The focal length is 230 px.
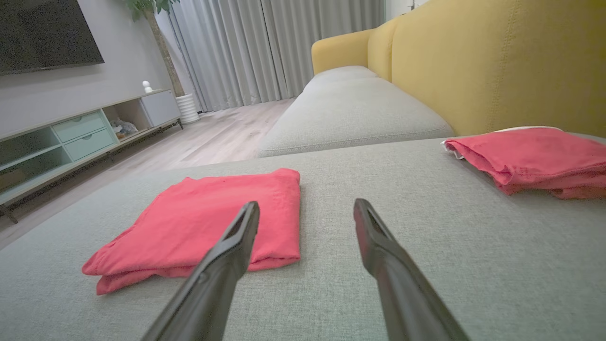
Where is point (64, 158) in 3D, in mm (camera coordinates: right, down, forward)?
(-1783, -231, 1668)

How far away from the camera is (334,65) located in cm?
257.8

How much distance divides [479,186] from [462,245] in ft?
0.33

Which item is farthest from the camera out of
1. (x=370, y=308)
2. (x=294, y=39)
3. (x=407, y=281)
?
(x=294, y=39)

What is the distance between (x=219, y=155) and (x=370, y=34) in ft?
6.49

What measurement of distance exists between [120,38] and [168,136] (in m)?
1.15

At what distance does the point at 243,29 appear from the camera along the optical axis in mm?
3265

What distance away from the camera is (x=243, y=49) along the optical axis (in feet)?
11.14

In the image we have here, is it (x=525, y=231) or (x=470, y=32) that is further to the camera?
(x=470, y=32)

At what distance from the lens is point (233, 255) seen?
0.259ft

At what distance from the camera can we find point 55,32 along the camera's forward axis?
180.3 cm

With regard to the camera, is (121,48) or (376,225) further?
(121,48)

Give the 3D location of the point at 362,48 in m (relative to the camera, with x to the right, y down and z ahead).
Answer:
(0.621, -1.481, 2.423)

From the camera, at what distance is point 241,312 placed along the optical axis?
0.621 ft

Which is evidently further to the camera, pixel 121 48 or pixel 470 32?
pixel 121 48

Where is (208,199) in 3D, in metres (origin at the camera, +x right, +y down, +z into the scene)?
(-0.111, 0.012, 0.271)

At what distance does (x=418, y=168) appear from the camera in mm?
318

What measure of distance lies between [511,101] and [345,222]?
0.51 metres

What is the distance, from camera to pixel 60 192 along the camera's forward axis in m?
1.71

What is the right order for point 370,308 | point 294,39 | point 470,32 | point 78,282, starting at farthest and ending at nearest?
point 294,39 > point 470,32 > point 78,282 > point 370,308

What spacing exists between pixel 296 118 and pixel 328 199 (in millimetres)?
567

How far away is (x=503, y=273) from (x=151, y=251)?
30.9 centimetres

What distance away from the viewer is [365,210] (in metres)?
0.10
